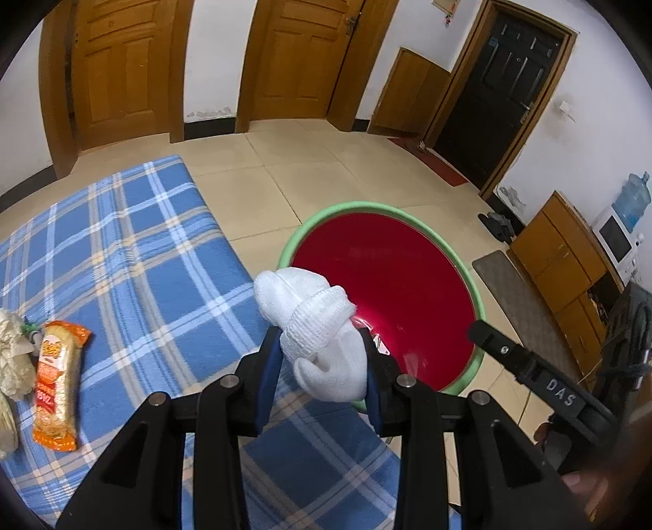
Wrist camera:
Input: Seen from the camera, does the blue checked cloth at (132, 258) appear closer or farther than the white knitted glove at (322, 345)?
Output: farther
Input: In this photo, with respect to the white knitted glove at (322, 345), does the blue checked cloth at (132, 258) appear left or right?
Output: left
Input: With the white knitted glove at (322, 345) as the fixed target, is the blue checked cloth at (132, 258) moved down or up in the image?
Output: down
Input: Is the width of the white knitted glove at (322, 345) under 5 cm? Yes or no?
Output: yes
